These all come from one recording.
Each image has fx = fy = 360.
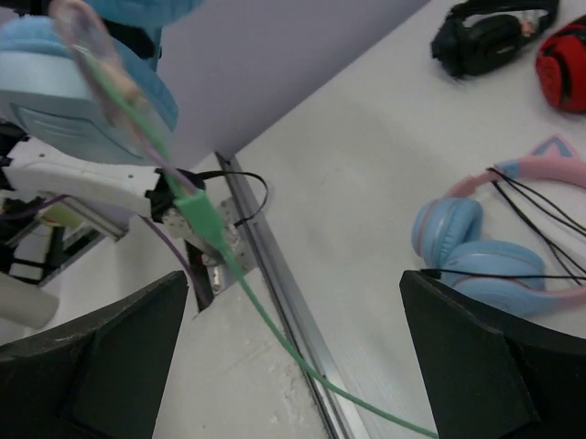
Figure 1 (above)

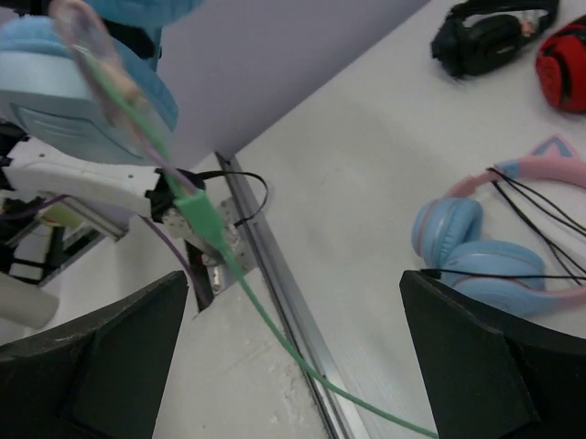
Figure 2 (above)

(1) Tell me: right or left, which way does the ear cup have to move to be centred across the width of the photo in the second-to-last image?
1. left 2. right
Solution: 1. left
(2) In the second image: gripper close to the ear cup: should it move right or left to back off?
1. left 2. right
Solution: 1. left
